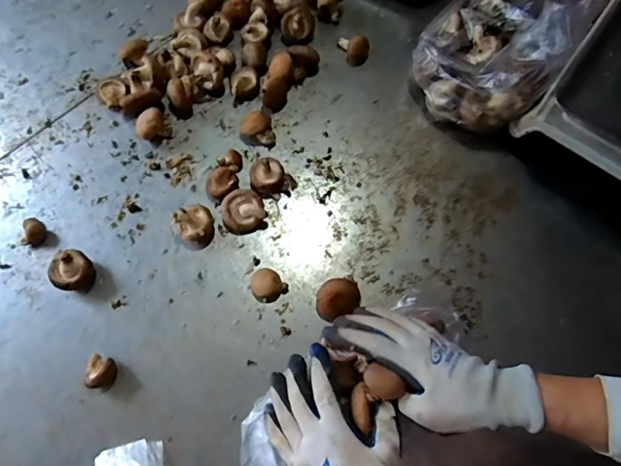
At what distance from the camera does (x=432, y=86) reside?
58.2 cm

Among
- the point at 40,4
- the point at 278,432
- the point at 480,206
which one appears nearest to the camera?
the point at 278,432

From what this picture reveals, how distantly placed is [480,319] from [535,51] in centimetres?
33.3

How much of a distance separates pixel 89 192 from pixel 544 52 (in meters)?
0.595

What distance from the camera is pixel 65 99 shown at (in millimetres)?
615

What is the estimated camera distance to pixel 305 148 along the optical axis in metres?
0.596

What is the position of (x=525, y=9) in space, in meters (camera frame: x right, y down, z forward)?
(0.289, -0.300, 0.578)

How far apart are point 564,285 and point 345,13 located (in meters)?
0.506

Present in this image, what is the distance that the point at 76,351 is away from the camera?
50.3cm

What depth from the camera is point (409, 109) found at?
63.6 centimetres

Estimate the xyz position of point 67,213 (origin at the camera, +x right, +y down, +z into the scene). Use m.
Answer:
(-0.316, -0.025, 0.559)

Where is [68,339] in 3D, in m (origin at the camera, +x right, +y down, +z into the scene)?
(-0.285, 0.125, 0.507)

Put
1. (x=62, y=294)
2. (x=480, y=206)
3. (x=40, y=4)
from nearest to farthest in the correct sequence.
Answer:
1. (x=62, y=294)
2. (x=480, y=206)
3. (x=40, y=4)

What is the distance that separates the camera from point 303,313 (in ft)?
1.714

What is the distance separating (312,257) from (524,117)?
32.4 centimetres

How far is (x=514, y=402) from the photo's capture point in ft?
1.147

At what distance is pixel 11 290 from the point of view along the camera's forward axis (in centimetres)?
52.0

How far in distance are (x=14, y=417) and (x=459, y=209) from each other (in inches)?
22.99

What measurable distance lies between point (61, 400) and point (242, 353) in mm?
207

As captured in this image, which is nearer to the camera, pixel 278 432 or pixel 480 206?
pixel 278 432

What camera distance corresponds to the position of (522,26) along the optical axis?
22.28 inches

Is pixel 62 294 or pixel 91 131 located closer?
pixel 62 294

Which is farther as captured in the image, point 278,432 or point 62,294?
point 62,294
